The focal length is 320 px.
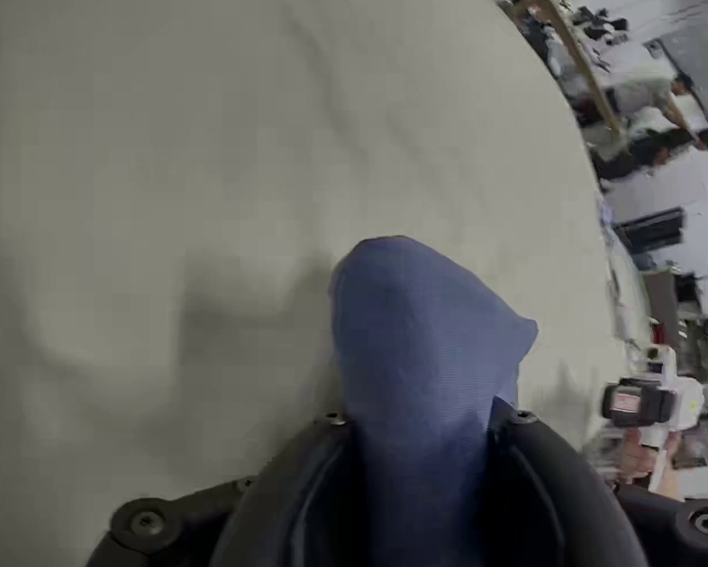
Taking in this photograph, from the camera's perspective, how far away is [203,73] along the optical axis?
5.26 inches

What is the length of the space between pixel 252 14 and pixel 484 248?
257mm

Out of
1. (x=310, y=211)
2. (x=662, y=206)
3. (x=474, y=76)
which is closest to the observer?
(x=310, y=211)

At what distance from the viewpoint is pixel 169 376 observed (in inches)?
4.39

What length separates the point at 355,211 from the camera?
18.3cm

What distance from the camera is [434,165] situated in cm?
24.4

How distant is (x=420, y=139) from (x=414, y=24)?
184 mm

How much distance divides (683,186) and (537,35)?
9.713ft

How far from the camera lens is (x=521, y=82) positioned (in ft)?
1.755

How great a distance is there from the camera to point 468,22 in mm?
426

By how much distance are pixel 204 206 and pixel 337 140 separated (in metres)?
0.093

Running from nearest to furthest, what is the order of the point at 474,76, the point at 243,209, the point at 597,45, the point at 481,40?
1. the point at 243,209
2. the point at 474,76
3. the point at 481,40
4. the point at 597,45

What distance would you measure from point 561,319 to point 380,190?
320mm

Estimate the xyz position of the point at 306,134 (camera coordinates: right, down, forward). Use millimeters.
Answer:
(-29, -82, 170)

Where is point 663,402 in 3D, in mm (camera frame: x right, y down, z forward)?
(315, 139, 219)

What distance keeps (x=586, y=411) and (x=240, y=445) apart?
492 mm

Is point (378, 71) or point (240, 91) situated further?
point (378, 71)

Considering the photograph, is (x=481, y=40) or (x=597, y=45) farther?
(x=597, y=45)

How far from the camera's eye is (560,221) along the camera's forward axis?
0.452 metres

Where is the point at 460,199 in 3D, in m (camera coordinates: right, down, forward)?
(0.089, -0.071, 0.258)

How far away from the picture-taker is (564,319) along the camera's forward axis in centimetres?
36.9

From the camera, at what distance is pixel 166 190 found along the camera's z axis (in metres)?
0.121

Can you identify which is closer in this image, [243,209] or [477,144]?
[243,209]
